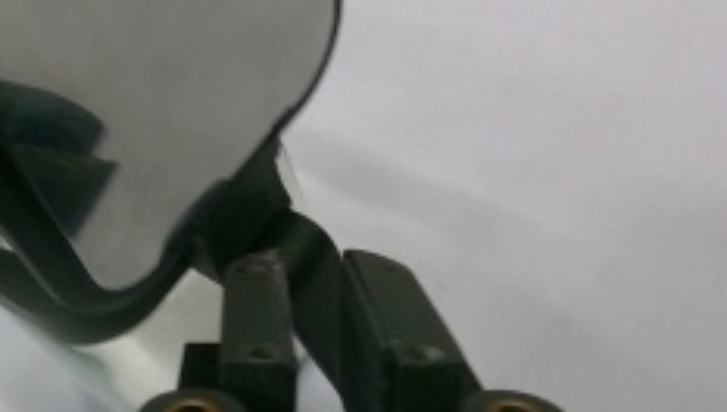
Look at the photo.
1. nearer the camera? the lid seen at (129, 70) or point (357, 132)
the lid seen at (129, 70)
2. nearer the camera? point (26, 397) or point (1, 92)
point (1, 92)
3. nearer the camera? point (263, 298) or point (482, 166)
point (263, 298)
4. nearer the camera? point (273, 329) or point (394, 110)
point (273, 329)
